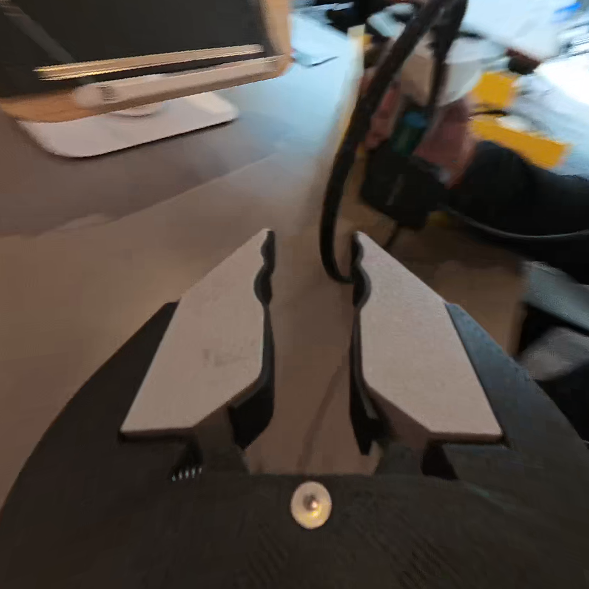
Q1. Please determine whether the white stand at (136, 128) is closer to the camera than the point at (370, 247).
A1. no

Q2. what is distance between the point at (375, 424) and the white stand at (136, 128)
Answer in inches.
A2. 17.0 inches

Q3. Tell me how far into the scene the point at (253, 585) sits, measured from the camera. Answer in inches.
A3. 1.8 inches

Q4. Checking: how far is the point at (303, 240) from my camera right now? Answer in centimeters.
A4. 34.5 centimeters

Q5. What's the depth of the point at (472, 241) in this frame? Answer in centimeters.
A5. 40.3 centimeters

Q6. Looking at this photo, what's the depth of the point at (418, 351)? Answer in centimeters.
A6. 7.9 centimeters

